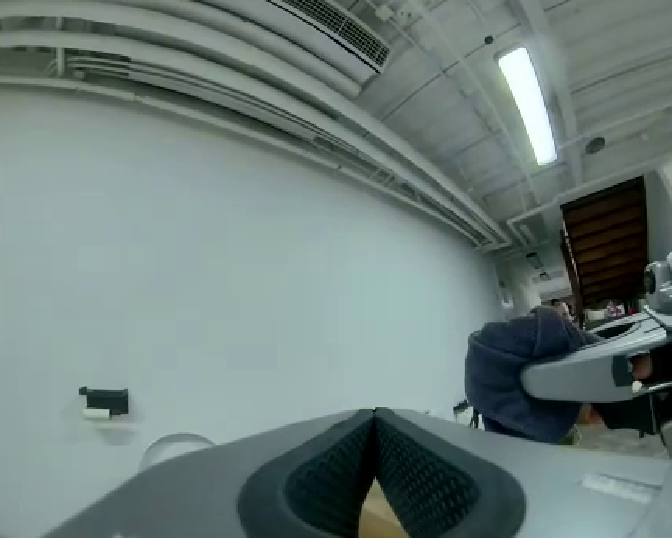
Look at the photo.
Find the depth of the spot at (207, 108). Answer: 1.2m
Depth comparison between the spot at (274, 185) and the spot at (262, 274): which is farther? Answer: the spot at (274, 185)
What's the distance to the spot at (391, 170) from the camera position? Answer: 1.8m
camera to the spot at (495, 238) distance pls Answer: 2.9m
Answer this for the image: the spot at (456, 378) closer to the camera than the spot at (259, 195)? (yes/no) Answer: no
